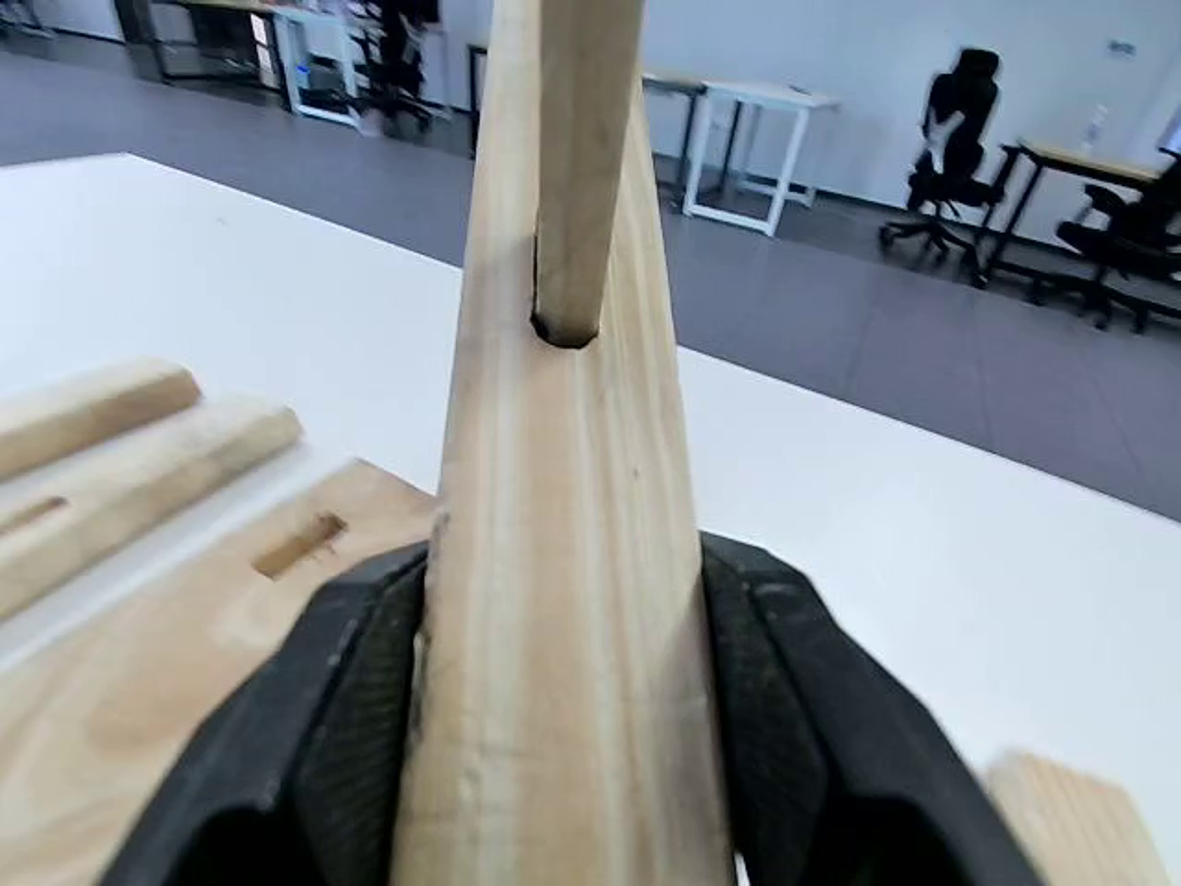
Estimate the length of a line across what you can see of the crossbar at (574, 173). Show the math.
Real size ≈ 1.1 cm
Endpoints: (540, 172), (621, 175)
Size in pixels = sqrt((621 - 540)^2 + (175 - 172)^2) = 81 px
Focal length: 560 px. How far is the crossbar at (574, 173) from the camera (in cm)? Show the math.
Distance from the camera = focal length * real size / size in pixels = 560 * 1.1 / 81 = 7.6 cm
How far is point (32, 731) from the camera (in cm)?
16.3
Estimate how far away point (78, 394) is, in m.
0.268
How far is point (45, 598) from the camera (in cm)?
20.2
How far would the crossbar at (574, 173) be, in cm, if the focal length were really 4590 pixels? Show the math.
Distance from the camera = focal length * real size / size in pixels = 4590 * 1.1 / 81 = 62.3 cm
